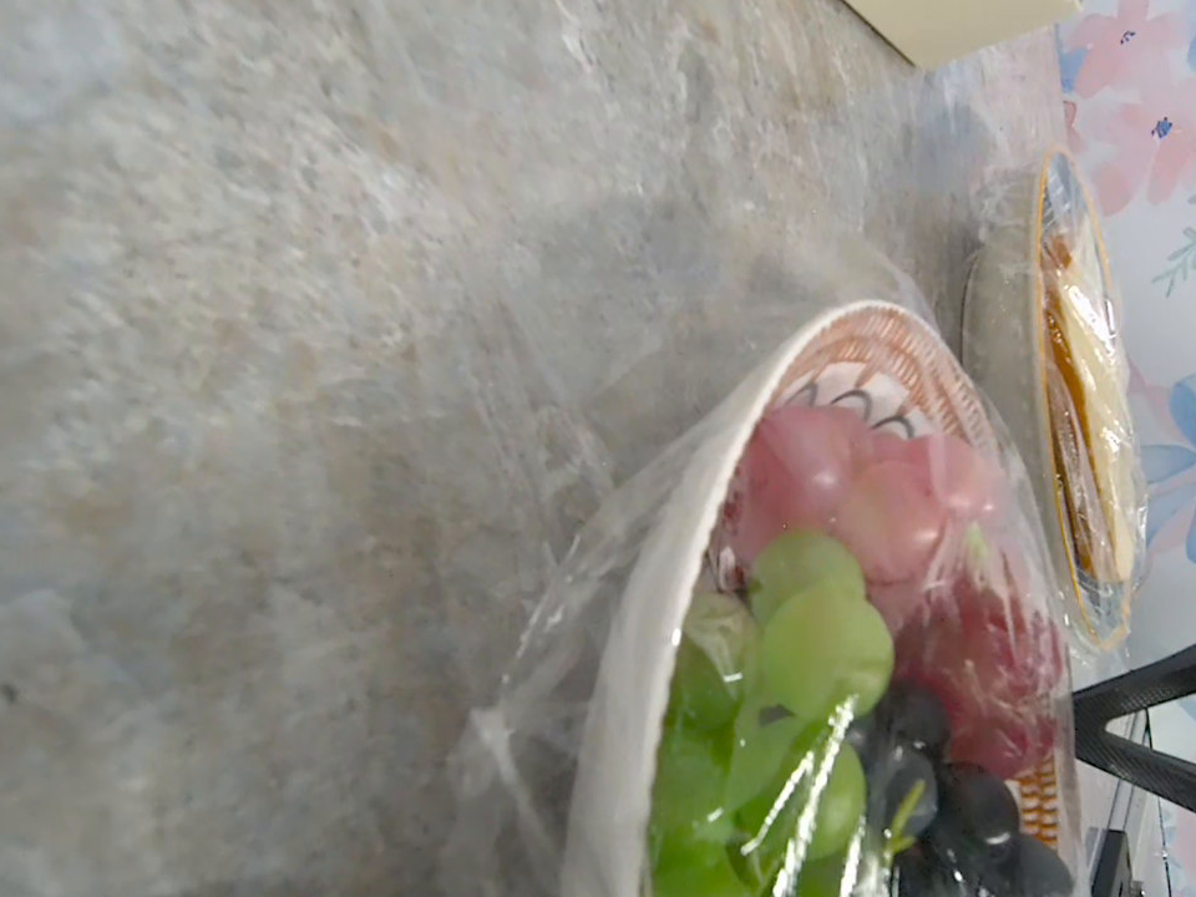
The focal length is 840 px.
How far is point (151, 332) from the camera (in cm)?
8.9
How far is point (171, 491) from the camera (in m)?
0.09
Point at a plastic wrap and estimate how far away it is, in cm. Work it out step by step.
Position in the image: (1044, 319)
Edges: (1019, 192), (1093, 644)
Size in pixels = sqrt((1093 - 1019)^2 + (644 - 192)^2) = 458 px
Physical size: about 16.5 cm
Depth = focal length * physical size / size in pixels = 840 * 16.5 / 458 = 30.3 cm
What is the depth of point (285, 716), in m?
0.10
